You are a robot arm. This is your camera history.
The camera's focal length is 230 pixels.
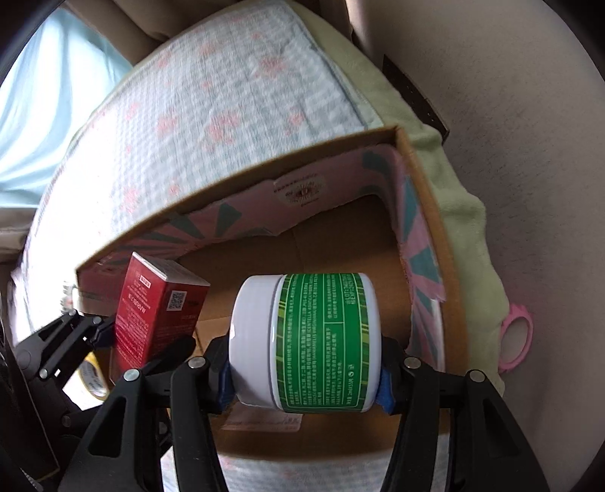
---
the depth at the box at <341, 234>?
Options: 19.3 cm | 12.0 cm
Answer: 19.3 cm
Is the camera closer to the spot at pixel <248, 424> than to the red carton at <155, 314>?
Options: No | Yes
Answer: No
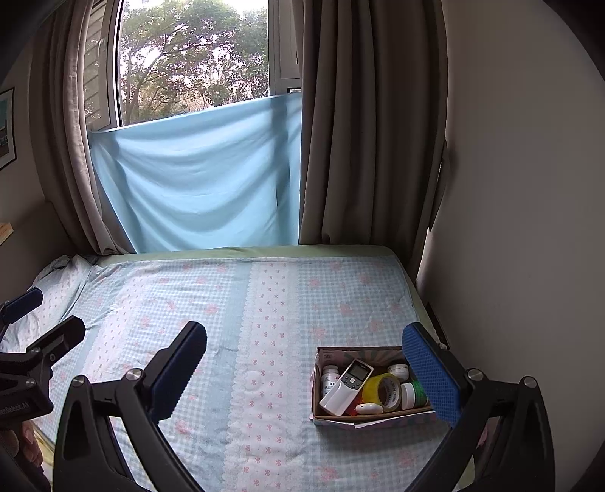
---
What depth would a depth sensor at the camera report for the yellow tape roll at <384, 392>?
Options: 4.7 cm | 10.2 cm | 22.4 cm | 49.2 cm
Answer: 49.2 cm
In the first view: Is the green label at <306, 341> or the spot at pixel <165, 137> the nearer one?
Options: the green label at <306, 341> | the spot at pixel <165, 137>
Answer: the green label at <306, 341>
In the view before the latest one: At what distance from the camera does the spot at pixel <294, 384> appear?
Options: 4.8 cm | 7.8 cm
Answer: 7.8 cm
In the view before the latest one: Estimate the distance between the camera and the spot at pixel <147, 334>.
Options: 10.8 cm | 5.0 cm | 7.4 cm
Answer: 10.8 cm
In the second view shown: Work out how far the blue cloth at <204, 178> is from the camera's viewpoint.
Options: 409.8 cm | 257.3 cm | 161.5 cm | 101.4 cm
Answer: 101.4 cm
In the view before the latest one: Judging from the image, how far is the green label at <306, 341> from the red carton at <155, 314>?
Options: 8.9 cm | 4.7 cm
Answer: 8.9 cm
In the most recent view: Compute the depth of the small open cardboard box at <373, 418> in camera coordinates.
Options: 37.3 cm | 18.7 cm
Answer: 37.3 cm
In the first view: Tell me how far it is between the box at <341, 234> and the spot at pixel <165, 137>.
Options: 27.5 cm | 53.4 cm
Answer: 27.5 cm
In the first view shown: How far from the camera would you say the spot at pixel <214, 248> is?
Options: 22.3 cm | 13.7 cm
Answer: 22.3 cm
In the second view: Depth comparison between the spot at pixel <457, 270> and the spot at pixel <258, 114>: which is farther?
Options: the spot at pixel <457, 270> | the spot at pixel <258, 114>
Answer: the spot at pixel <258, 114>
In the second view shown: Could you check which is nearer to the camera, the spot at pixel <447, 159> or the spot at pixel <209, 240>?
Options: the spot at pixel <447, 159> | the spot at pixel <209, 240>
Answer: the spot at pixel <447, 159>
